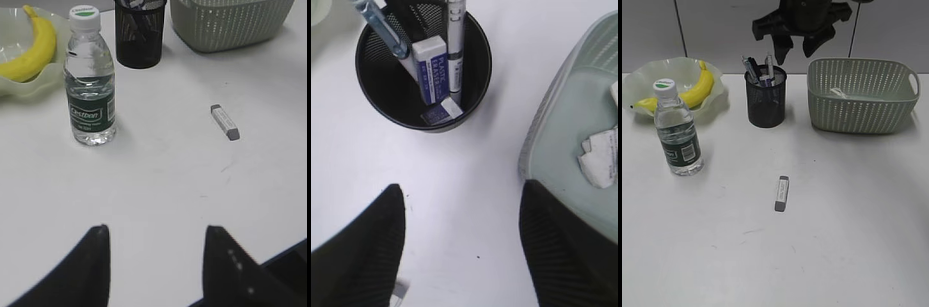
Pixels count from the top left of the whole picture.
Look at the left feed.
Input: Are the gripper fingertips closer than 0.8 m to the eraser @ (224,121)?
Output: yep
